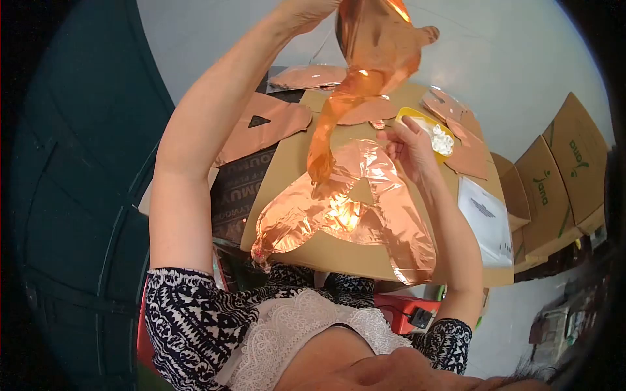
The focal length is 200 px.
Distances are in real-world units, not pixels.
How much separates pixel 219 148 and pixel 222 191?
0.915 ft

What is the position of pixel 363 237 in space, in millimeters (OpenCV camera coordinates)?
(99, 89, 403)

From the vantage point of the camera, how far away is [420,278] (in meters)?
0.364

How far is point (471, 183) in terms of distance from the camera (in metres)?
0.472

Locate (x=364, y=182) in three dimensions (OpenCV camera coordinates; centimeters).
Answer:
(11.7, -2.9, 47.2)

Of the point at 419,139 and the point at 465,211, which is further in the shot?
the point at 465,211

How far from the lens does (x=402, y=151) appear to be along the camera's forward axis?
353 mm

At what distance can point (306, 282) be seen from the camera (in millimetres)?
593

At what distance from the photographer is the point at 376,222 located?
0.421 meters

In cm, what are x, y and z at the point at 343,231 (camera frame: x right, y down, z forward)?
(5.6, 7.8, 41.1)

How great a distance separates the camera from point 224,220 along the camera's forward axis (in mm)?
426

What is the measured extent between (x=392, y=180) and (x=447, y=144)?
0.224 metres

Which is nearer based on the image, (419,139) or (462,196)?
(419,139)

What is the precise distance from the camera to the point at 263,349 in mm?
148

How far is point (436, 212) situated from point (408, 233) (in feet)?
0.420

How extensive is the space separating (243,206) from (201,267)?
0.284 m

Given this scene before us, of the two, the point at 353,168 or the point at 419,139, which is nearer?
the point at 419,139

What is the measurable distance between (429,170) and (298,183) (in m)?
0.287

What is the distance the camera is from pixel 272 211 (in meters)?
0.428

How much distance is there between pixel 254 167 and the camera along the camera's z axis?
19.56 inches

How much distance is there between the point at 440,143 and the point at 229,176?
0.580 m
